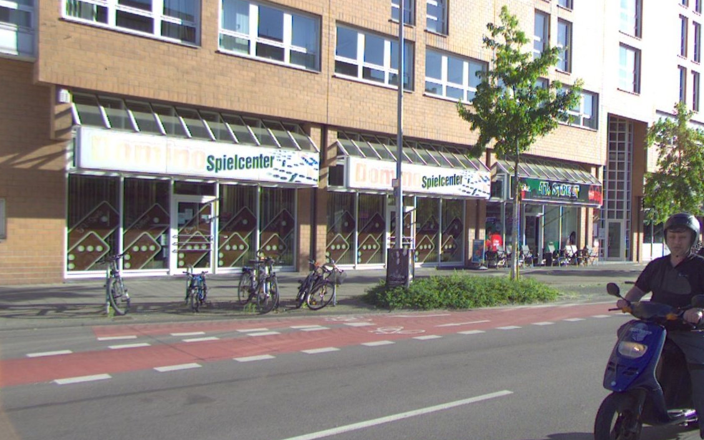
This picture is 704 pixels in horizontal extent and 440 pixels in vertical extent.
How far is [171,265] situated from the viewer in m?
18.0

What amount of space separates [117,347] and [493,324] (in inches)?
242

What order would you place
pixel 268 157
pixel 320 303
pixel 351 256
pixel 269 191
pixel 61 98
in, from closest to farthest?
1. pixel 320 303
2. pixel 61 98
3. pixel 268 157
4. pixel 269 191
5. pixel 351 256

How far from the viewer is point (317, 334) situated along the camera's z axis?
972 cm

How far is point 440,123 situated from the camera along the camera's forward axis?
22.7 metres

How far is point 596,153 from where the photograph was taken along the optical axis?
2848 cm

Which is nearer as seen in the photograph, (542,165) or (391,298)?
(391,298)

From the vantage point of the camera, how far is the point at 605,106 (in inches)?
1136

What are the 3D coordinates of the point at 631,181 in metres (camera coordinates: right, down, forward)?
(15.00, -1.99, 31.98)

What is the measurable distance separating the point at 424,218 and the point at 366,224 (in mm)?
2797

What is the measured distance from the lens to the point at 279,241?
20072 millimetres

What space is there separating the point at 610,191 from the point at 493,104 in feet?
66.0

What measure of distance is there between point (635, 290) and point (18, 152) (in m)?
15.2

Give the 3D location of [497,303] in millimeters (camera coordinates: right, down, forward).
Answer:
(3537, 1925, 14678)

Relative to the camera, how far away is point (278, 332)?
9941 mm

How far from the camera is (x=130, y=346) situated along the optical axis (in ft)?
28.2

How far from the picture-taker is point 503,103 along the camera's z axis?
14.9 m

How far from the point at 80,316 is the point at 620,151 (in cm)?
2821

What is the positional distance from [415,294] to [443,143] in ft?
36.7

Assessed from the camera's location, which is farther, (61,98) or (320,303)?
(61,98)

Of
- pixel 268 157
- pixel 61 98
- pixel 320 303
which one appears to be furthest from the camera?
pixel 268 157

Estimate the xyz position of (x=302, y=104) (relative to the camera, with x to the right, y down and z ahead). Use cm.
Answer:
(-148, -343, 1940)

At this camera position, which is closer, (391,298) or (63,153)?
(391,298)
